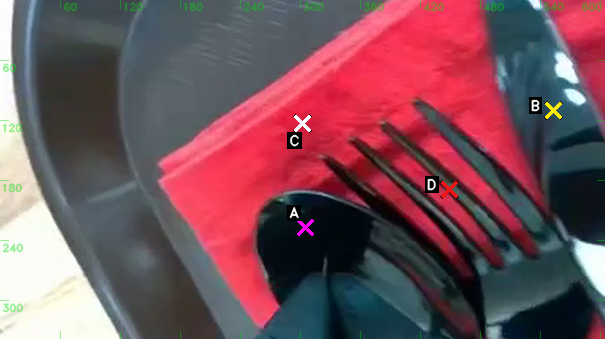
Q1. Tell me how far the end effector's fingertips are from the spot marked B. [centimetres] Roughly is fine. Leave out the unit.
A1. 6

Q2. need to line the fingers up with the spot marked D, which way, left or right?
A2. right

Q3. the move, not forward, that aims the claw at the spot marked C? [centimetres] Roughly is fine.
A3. 1 to the left / 4 up

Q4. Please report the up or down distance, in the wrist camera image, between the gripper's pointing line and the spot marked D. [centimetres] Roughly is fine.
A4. 3 up

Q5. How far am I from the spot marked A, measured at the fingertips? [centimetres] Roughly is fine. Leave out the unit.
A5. 2

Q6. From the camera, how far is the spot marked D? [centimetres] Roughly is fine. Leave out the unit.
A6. 9

